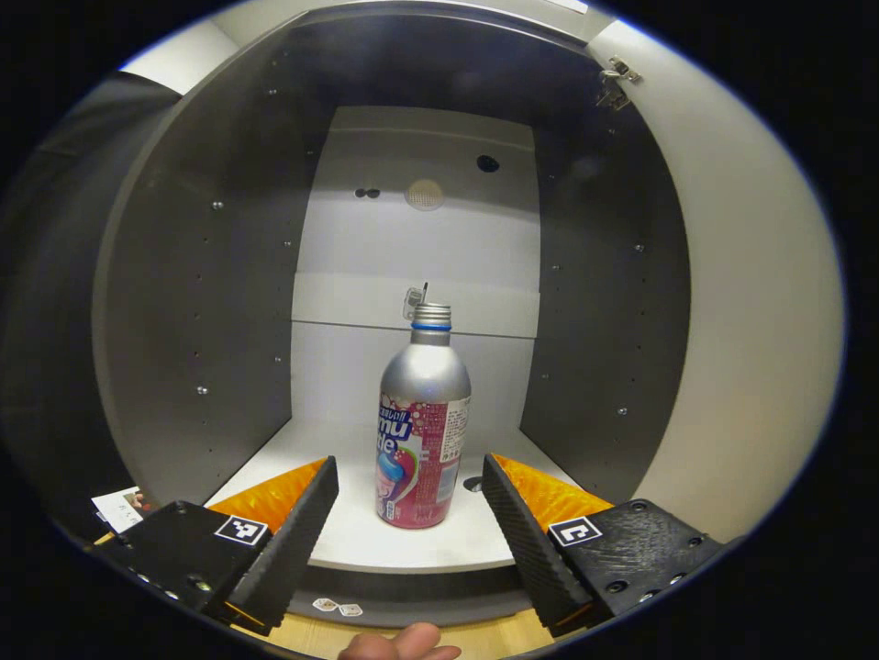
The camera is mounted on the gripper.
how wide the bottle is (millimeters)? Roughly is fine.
Just about 55 millimetres.

